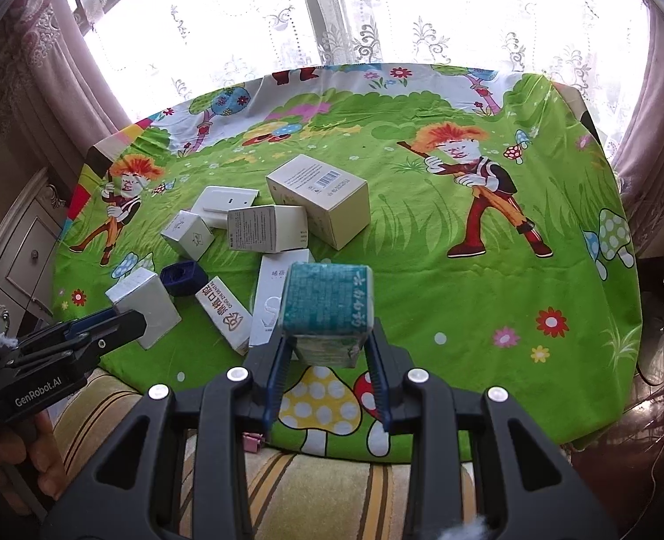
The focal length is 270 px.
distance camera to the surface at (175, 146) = 48.8 centimetres.
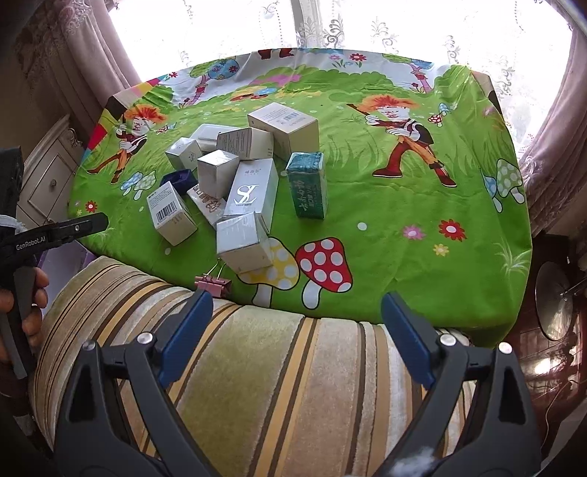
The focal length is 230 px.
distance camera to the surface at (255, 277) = 21.6 centimetres.
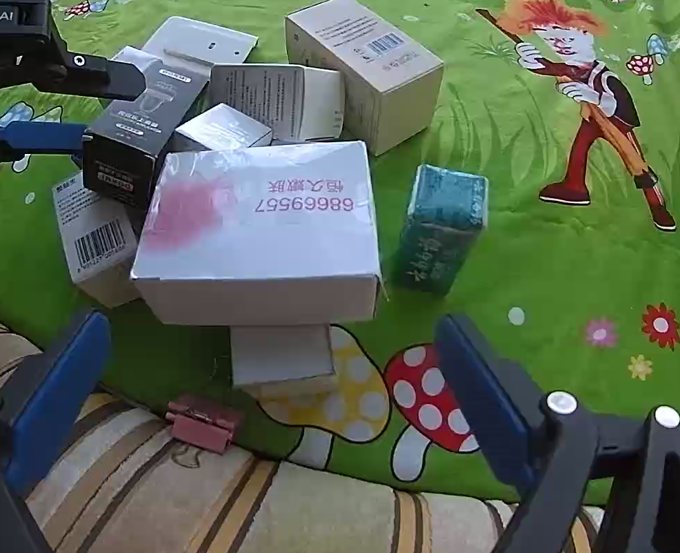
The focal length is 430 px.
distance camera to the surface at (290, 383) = 16.3 centimetres.
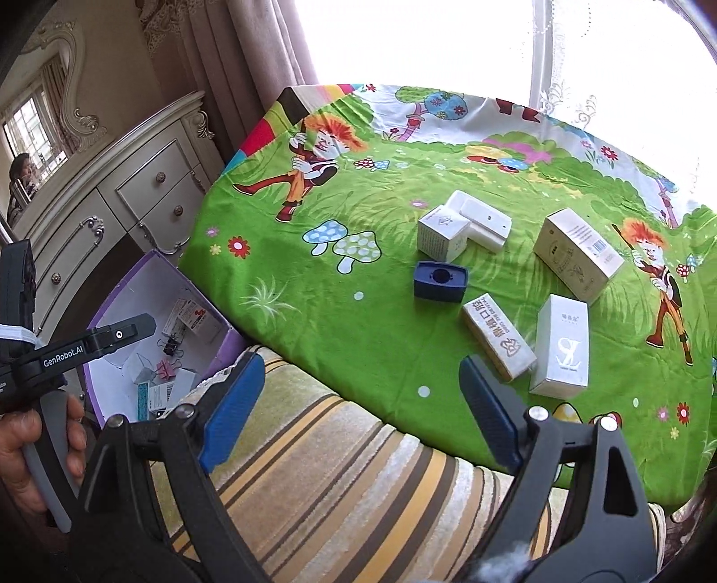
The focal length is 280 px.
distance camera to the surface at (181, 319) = 37.2 centimetres.
